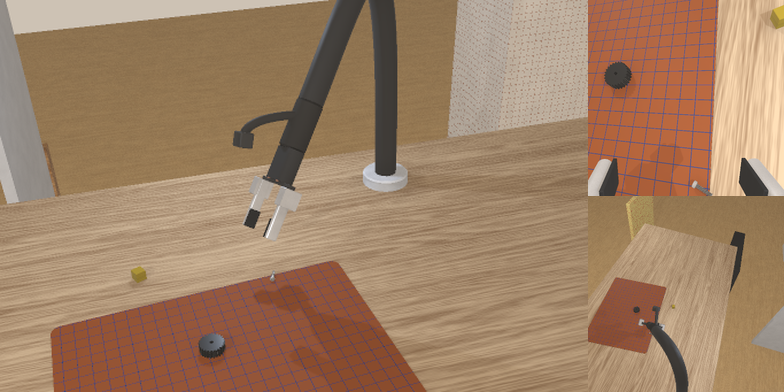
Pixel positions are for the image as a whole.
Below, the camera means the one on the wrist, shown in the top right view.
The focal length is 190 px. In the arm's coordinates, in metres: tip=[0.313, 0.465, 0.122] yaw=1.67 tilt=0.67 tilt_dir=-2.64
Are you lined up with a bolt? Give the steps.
Bolt: at (701, 188)
Where the gripper would land, going straight down: (698, 168)
Error right in the image ≈ 0.002 m
Error up in the image ≈ -0.020 m
Image right, in the arm's axes = (cos(yaw), sin(yaw)) = (cos(1.67), sin(1.67)) = (-0.099, 0.995)
Image up, in the arm's axes = (-sin(yaw), cos(yaw)) = (-0.995, -0.099)
Move = error right × image right + error up × image up = 0.002 × (-0.099, 0.995) + (-0.020) × (-0.995, -0.099) = (0.020, 0.004) m
Goal = tip + move = (0.313, 0.465) + (0.020, 0.004) = (0.333, 0.469) m
Distance to move = √(0.020² + 0.004²) = 0.02040 m
Lined up (within 0.02 m)? 0.02040 ≥ 0.02, so no
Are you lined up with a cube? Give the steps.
Cube: at (782, 16)
Where the gripper would land, going straight down: (698, 168)
Error right in the image ≈ 0.111 m
Error up in the image ≈ 0.169 m
Image right, in the arm's axes = (cos(yaw), sin(yaw)) = (cos(1.67), sin(1.67)) = (-0.099, 0.995)
Image up, in the arm's axes = (-sin(yaw), cos(yaw)) = (-0.995, -0.099)
Move = error right × image right + error up × image up = 0.111 × (-0.099, 0.995) + 0.169 × (-0.995, -0.099) = (-0.179, 0.094) m
Goal = tip + move = (0.313, 0.465) + (-0.179, 0.094) = (0.134, 0.559) m
Distance to move = √((-0.179)² + 0.094²) = 0.202 m
Lined up (within 0.02 m)? 0.202 ≥ 0.02, so no
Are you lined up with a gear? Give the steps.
Gear: at (618, 75)
Where the gripper would land, going straight down: (698, 168)
Error right in the image ≈ -0.104 m
Error up in the image ≈ 0.124 m
Image right, in the arm's axes = (cos(yaw), sin(yaw)) = (cos(1.67), sin(1.67)) = (-0.099, 0.995)
Image up, in the arm's axes = (-sin(yaw), cos(yaw)) = (-0.995, -0.099)
Move = error right × image right + error up × image up = -0.104 × (-0.099, 0.995) + 0.124 × (-0.995, -0.099) = (-0.113, -0.116) m
Goal = tip + move = (0.313, 0.465) + (-0.113, -0.116) = (0.200, 0.349) m
Distance to move = √((-0.113)² + (-0.116)²) = 0.162 m
Lined up (within 0.02 m)? 0.162 ≥ 0.02, so no
